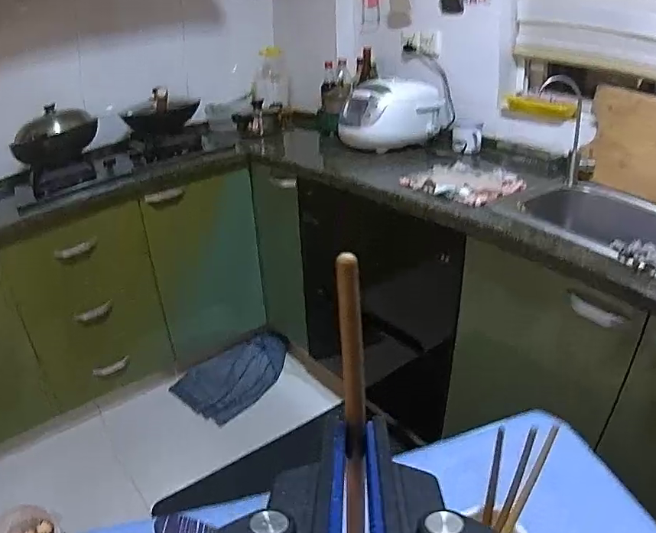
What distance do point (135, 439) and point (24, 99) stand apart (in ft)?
4.386

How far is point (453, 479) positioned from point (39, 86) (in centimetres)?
186.6

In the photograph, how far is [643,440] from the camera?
2.269 ft

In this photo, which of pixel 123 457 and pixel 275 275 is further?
pixel 275 275

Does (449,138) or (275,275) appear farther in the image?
(275,275)

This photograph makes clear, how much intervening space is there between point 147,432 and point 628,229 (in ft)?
5.096

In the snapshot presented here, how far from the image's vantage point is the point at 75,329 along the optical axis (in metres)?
1.366

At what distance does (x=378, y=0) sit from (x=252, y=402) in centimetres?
157.2

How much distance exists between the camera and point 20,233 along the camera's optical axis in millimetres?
1155

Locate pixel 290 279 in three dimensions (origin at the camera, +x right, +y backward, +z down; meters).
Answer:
(-0.130, -1.613, 0.044)

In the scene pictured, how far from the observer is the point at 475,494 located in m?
0.428

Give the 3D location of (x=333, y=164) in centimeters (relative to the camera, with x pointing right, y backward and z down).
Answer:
(1.4, -130.4, -28.8)

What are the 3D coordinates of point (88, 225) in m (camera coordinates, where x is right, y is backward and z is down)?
(-0.722, -1.289, -0.137)

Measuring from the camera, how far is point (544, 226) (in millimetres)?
847

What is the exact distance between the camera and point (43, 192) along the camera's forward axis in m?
1.299

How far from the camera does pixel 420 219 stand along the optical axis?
40.27 inches

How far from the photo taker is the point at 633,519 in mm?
362

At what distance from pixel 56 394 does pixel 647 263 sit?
1.710 meters

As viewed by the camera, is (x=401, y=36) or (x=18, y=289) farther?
(x=401, y=36)

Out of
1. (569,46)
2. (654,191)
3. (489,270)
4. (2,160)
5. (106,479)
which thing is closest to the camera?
(489,270)

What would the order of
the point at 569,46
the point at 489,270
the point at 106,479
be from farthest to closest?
the point at 106,479 > the point at 569,46 > the point at 489,270

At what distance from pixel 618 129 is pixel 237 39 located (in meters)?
1.601

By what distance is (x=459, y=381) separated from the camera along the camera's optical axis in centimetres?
108.8
